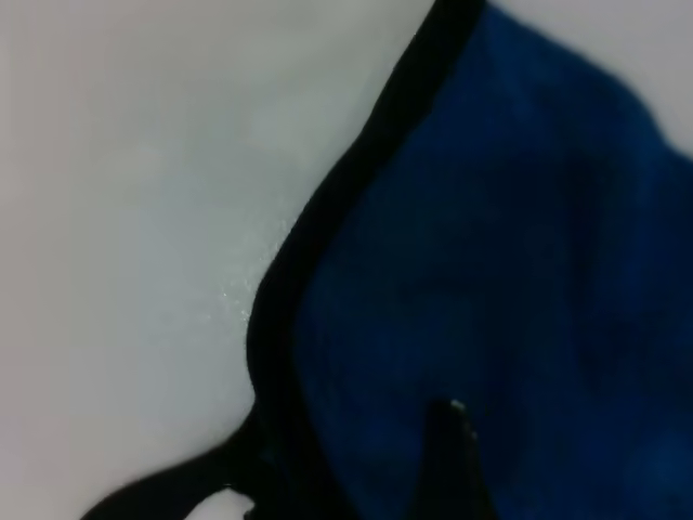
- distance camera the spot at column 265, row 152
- It's about 146mm away.
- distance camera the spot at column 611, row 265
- It's about 150mm away.
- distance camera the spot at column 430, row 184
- It's about 151mm away.
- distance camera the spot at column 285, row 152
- It's about 147mm away.
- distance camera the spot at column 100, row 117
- It's about 146mm away.
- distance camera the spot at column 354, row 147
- It's about 146mm away.
